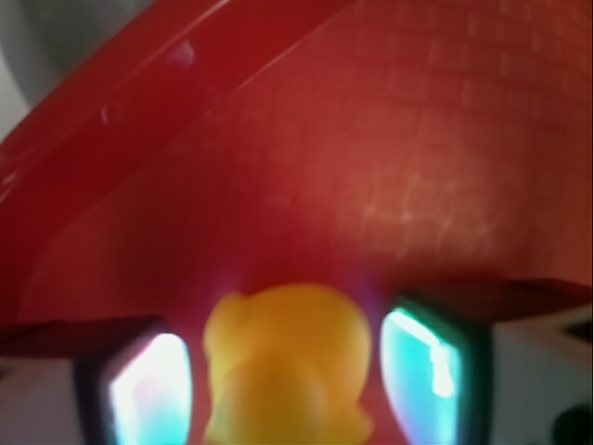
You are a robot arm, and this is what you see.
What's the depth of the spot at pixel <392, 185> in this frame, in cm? 6.7 cm
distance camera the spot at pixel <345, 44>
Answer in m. 0.067 m
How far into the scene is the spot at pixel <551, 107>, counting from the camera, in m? 0.064 m
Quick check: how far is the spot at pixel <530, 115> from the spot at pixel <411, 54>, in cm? 3.0 cm
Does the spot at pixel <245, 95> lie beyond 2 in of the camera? Yes
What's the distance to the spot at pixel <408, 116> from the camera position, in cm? 6.6 cm
